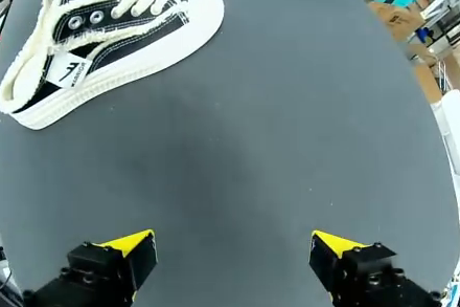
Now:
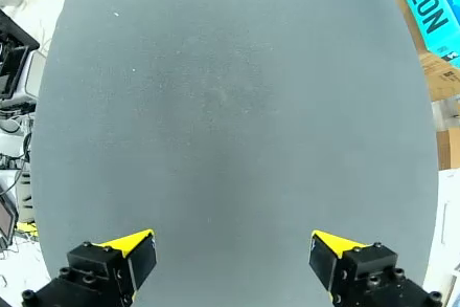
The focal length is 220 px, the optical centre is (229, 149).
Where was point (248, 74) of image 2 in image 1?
[204, 70]
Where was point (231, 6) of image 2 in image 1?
hidden
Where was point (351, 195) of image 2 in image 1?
[363, 159]
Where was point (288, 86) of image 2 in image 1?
[251, 68]
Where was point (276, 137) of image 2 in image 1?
[260, 126]
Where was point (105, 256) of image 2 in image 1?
on the gripper
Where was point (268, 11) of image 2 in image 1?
hidden
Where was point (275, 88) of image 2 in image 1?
[238, 75]
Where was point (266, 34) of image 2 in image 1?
hidden
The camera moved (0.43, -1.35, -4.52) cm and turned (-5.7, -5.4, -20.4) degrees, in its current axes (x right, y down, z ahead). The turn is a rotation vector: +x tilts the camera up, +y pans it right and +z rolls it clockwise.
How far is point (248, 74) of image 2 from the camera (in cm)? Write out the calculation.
Same point in image 1: (204, 70)
Lens distortion: small
Corrected for the turn = (204, 70) rotated by (5.7, 5.4, 20.4) degrees = (258, 44)
Disparity in y = 44 - 74 = -30 px
Pixels from centre = 44 - 149 = -105 px
Depth = (focal length * move down - pixels from centre * move ahead) / disparity = (220 * (-1.35) - (-105) * (-4.52)) / (-30) = (-297 - 474.6) / (-30) = -771.6 / (-30) = 25.7 cm
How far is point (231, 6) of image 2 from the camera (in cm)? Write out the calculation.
Same point in image 1: hidden, so can't triangulate
Depth ~ 26.0 cm
